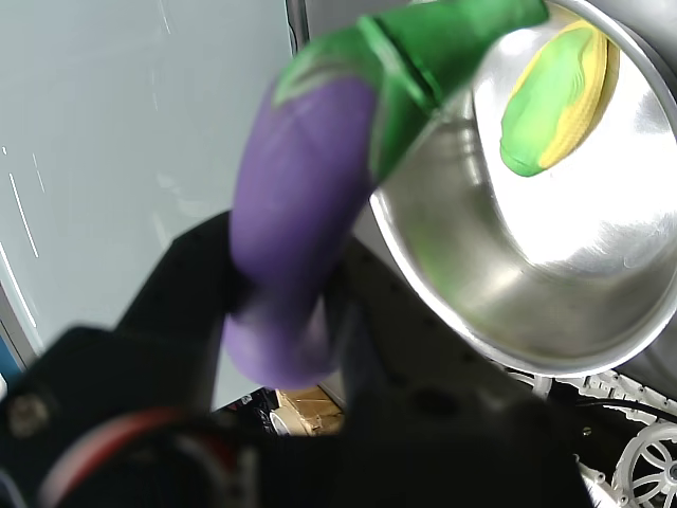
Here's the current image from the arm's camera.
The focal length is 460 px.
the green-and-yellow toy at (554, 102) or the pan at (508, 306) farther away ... The pan
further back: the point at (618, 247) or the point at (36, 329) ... The point at (36, 329)
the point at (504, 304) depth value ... 28.9 centimetres
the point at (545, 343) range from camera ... 24.5 centimetres
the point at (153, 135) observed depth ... 41.5 centimetres
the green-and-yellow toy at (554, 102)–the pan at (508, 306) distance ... 14.0 centimetres
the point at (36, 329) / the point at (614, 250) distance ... 54.9 centimetres
